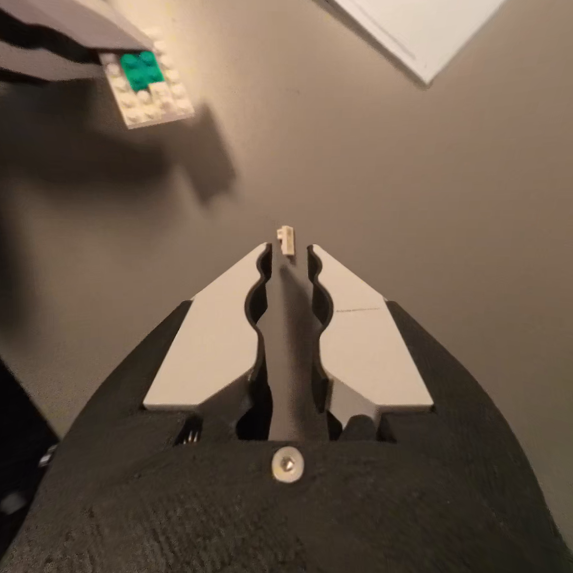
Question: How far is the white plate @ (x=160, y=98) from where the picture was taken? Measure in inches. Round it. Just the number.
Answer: 5

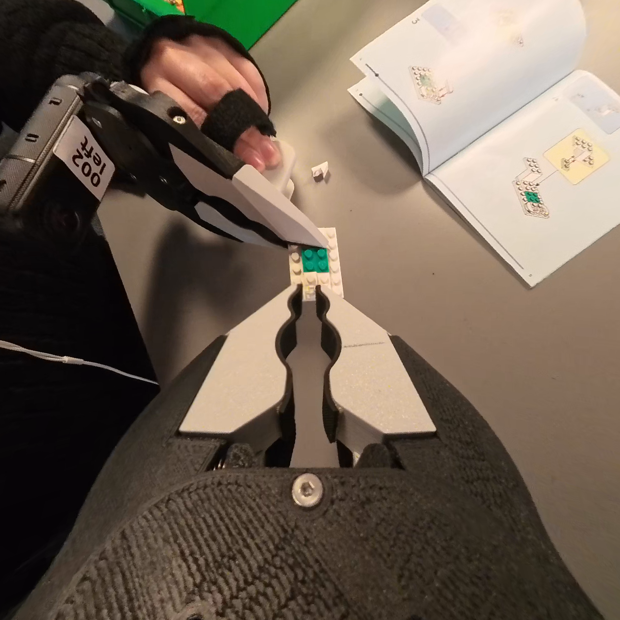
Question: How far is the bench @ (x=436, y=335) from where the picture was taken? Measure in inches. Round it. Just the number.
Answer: 8

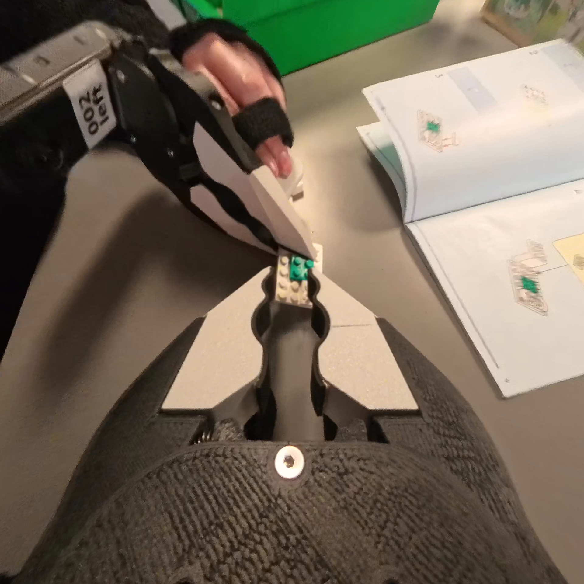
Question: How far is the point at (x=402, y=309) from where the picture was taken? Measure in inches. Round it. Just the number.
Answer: 6

